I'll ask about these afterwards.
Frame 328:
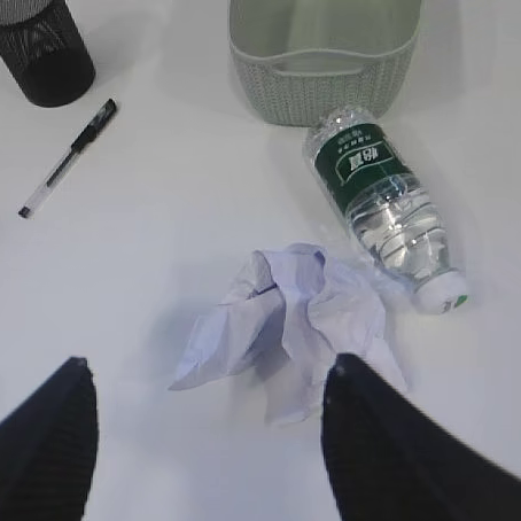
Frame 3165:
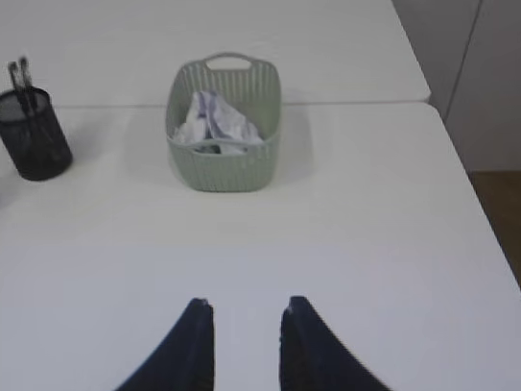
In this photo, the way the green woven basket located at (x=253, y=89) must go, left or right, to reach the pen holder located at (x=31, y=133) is left.
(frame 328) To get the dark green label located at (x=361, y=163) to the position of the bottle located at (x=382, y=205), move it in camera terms 1.2 cm right, 3.1 cm down and 1.4 cm back.
